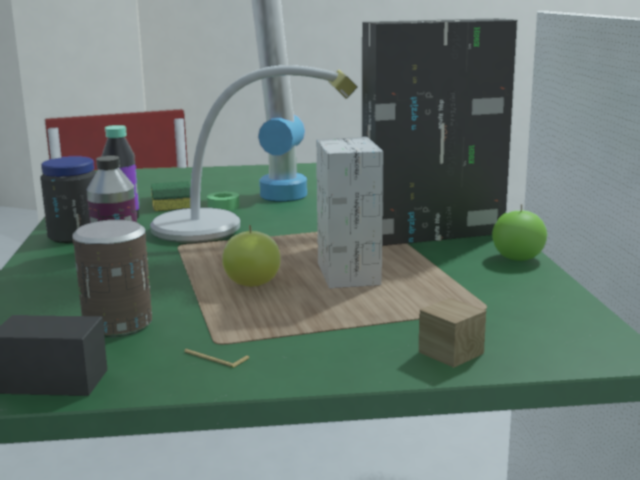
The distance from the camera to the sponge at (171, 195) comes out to 1.33 meters.
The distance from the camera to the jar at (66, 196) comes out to 1.14 meters.
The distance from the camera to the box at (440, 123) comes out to 1.10 meters.
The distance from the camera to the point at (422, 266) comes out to 1.05 meters.
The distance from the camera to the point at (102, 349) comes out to 0.76 meters.
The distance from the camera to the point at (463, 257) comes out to 1.08 meters.
